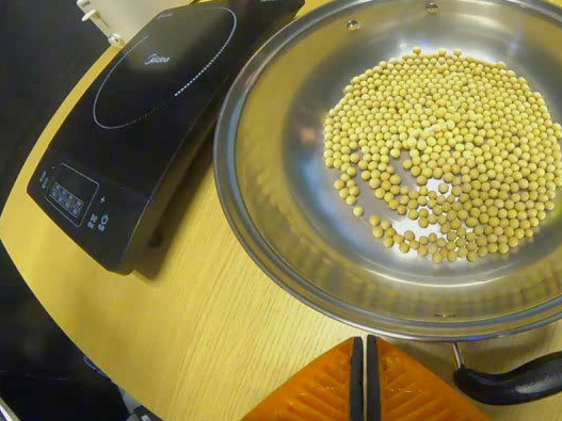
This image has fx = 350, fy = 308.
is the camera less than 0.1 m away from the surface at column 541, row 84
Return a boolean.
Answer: false
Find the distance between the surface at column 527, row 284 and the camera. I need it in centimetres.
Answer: It's 13.8 cm away.
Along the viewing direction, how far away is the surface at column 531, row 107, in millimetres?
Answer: Around 187 mm.
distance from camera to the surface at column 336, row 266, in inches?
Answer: 7.3 in from the camera.
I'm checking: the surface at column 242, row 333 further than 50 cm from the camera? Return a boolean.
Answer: false
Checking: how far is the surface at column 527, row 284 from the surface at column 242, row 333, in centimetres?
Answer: Around 19.2 cm, point to point.
